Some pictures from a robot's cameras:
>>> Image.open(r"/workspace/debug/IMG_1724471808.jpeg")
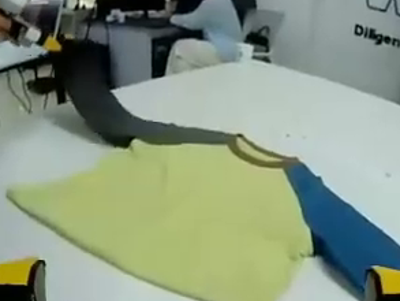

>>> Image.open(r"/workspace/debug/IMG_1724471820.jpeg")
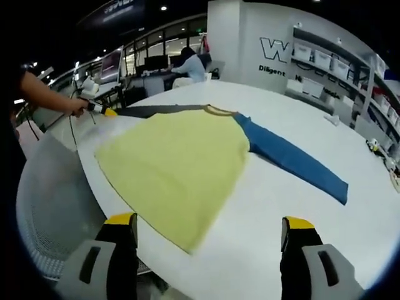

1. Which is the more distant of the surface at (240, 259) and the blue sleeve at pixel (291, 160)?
the blue sleeve at pixel (291, 160)
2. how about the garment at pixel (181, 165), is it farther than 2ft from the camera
no
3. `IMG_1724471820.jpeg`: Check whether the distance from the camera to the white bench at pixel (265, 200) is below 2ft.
yes
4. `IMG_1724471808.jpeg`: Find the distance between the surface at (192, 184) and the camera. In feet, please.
around 1.4ft
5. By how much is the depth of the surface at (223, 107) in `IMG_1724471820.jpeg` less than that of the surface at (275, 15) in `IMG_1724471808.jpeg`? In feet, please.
5.3ft
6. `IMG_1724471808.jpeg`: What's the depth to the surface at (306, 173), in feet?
around 1.5ft
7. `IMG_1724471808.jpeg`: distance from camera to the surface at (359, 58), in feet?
around 7.4ft
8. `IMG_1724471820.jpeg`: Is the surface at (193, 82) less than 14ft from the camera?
yes
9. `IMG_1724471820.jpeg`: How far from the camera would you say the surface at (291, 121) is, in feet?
around 1.5ft
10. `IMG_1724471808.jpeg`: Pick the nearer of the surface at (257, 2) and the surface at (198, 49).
the surface at (198, 49)
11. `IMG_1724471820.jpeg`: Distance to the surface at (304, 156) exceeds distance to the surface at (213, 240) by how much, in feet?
around 0.4ft
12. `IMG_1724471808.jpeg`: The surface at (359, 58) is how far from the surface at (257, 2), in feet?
around 3.6ft
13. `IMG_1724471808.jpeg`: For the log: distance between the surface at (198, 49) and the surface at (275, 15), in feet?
around 2.3ft
